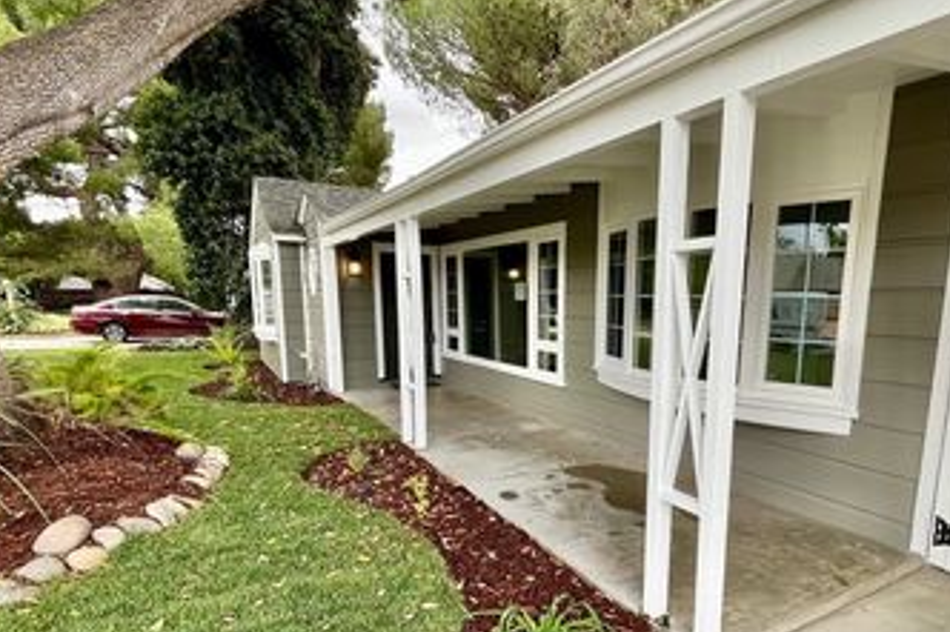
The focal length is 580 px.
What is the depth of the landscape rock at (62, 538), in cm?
309.7
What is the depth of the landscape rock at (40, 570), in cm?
288.7
